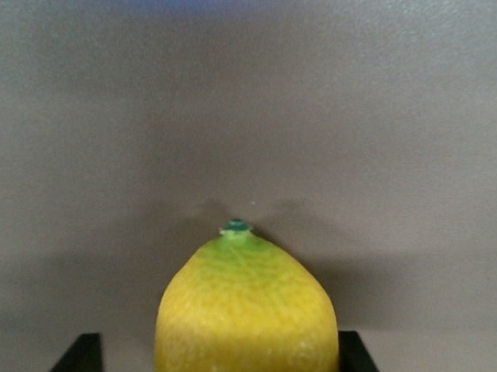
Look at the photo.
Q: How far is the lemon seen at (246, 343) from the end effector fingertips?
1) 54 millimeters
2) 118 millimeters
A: 1
